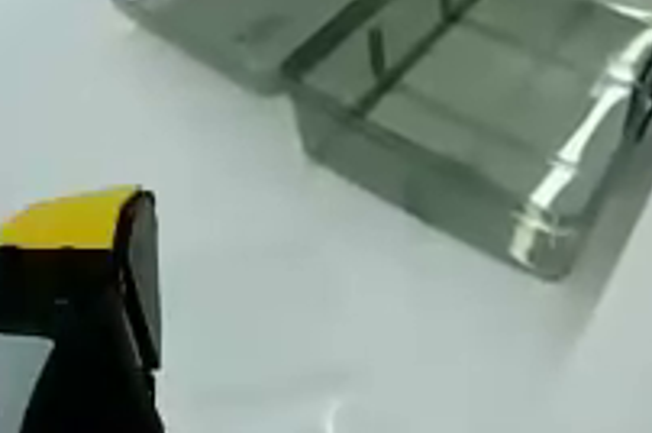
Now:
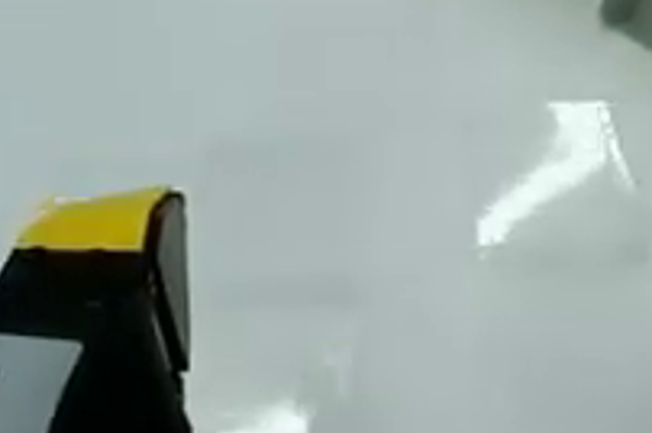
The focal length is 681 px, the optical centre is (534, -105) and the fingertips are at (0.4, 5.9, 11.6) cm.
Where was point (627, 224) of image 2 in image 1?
[319, 369]
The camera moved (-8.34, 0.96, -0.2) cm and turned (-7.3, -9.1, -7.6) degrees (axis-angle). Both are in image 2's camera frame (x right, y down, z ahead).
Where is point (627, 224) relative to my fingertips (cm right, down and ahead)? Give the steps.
Match in image 1: (319, 369)
Lens distortion: too large to triangulate
Depth by eye: about 19.4 cm
Right of the camera: about 2.9 cm
Down from the camera: about 10.3 cm
Offset = (right, down, depth) - fingertips = (2.9, 10.3, 19.4) - (0.4, 5.9, 11.6) = (2.5, 4.4, 7.8) cm
Would closing now pinch that exact spot? no
